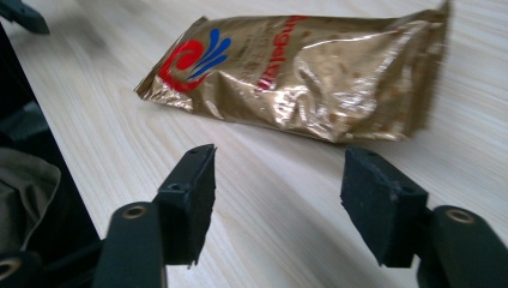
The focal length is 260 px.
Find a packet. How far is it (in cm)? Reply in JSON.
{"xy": [306, 77], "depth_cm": 14.6}
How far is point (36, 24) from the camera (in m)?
0.204
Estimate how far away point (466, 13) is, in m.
0.175
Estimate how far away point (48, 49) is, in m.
0.302
